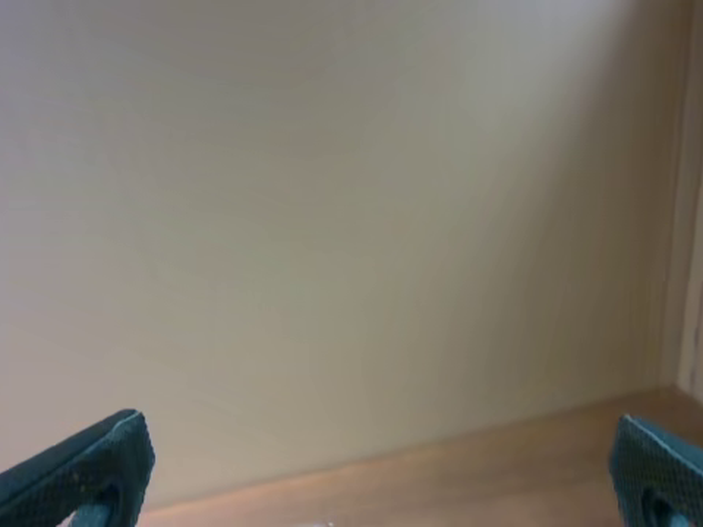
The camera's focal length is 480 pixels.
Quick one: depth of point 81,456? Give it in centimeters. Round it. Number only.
8
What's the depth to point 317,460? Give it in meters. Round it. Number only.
0.78
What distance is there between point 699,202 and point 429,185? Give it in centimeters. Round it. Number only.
41
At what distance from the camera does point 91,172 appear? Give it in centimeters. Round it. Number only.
59
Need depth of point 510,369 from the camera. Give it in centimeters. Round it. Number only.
75
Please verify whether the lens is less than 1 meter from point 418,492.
Yes
